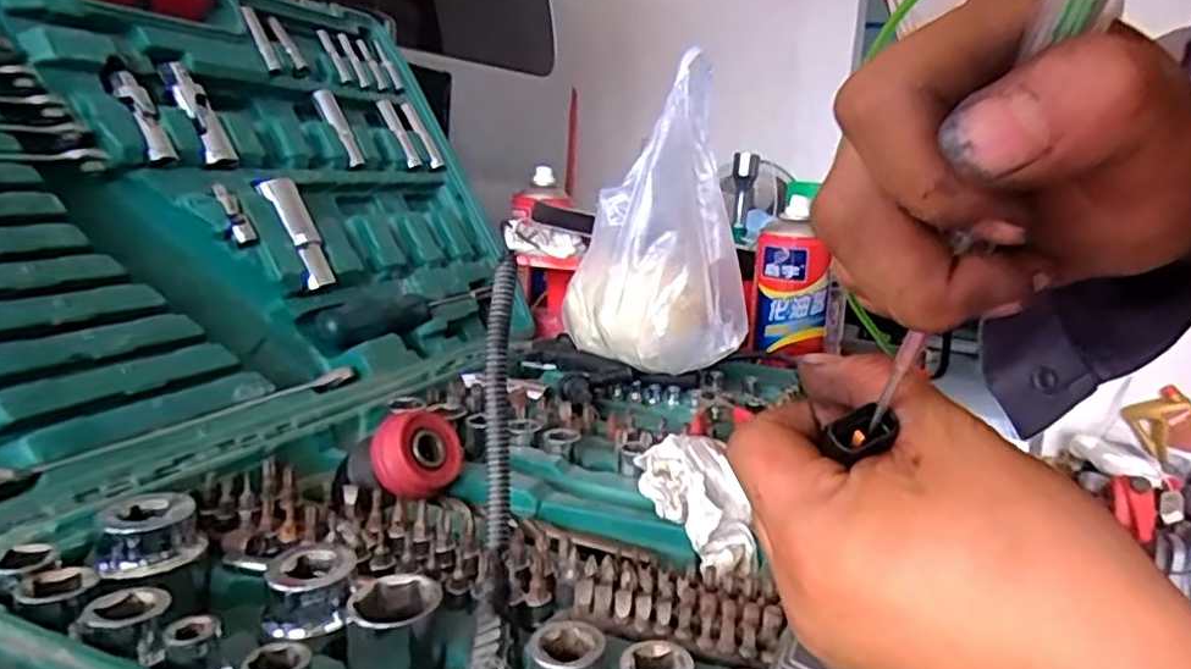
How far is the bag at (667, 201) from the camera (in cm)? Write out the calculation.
Endpoints: (688, 49), (731, 354)
Real size ≈ 22.1 cm
Size in pixels = √((731 - 688)² + (354 - 49)²) = 308 px
Focal length ≈ 750 px
Depth = focal length · real size / size in pixels = 750 · 22.1 / 308 = 53.8 cm
